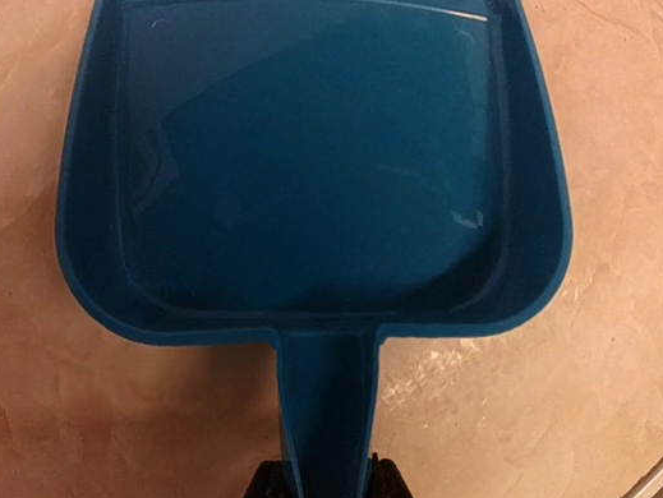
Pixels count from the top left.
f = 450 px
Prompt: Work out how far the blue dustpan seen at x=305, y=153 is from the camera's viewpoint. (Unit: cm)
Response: 11.3 centimeters

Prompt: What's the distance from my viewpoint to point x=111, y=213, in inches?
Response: 4.1 inches

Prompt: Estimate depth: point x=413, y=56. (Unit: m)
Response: 0.118 meters

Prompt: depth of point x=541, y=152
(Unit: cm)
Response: 10.9 centimeters

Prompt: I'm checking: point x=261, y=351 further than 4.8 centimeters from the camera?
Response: yes

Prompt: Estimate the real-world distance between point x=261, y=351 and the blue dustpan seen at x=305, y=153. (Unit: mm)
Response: 52 millimeters

